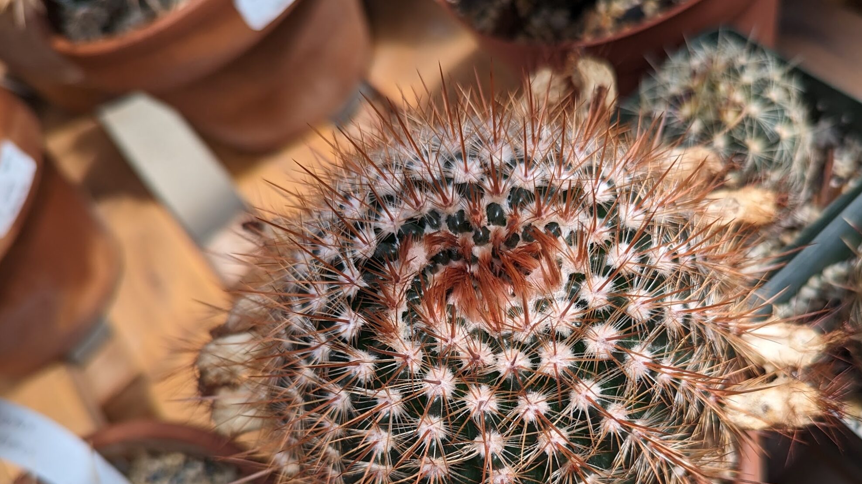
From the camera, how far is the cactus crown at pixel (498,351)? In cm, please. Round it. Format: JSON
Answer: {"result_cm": 15}
